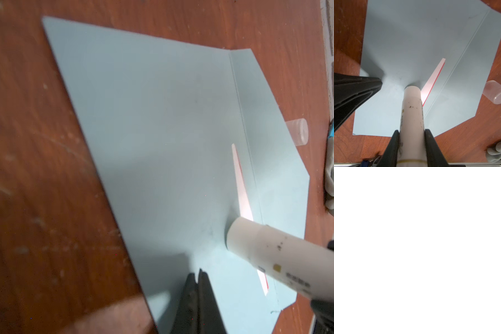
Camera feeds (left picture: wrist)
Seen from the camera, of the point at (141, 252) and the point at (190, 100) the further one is the point at (190, 100).
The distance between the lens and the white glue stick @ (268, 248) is four inches.
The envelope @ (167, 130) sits four inches from the camera.
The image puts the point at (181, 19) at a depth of four inches.
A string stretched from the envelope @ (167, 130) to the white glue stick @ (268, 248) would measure three inches.
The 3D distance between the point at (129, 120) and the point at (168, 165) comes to one inch.
